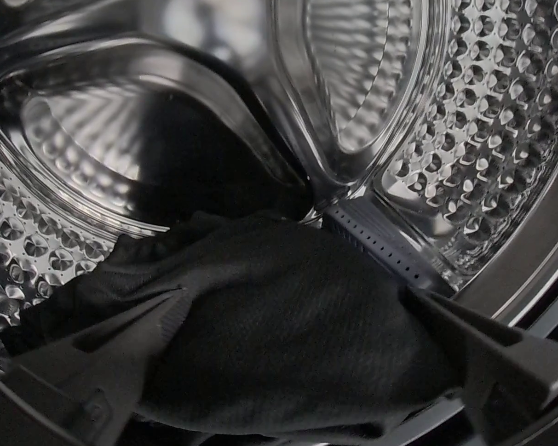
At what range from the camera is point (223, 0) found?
0.398 ft

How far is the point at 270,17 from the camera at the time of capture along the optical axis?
13.6cm

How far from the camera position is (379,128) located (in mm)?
256

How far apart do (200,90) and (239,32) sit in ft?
0.179

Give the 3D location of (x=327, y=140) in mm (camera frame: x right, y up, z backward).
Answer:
(51, 86, -237)

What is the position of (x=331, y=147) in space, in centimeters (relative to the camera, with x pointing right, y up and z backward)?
(5.7, 8.1, -24.6)

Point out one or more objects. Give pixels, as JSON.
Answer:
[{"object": "black garment", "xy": [285, 343]}, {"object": "drum", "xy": [367, 31]}]

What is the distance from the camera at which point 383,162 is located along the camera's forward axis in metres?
0.278

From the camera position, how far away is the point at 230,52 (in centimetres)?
15.0

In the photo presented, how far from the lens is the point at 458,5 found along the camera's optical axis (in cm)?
13.8

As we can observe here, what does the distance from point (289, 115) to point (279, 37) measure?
68 mm

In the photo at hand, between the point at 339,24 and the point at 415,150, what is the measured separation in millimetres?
163

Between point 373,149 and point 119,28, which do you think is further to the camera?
point 373,149

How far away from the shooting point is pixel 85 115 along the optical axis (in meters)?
0.153

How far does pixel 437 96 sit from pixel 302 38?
168 mm

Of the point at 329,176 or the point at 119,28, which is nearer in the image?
the point at 119,28

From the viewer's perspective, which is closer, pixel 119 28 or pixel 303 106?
pixel 119 28

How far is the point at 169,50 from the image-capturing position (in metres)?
0.139
